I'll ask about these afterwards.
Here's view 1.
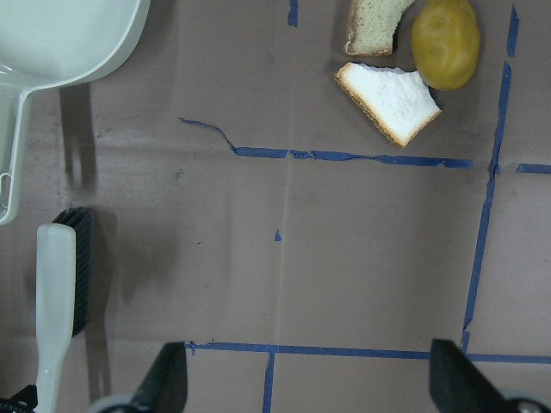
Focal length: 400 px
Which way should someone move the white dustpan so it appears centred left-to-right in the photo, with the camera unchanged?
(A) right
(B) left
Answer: A
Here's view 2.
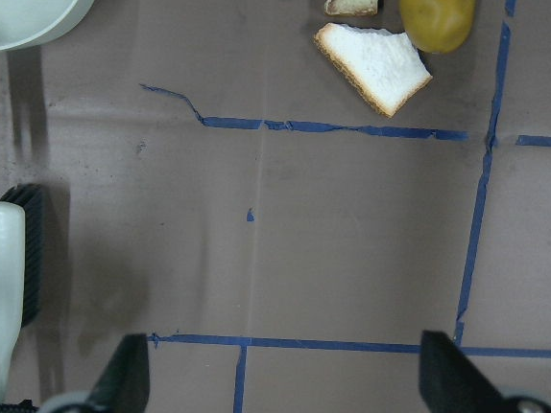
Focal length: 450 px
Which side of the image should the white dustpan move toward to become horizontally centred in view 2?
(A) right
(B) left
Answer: A
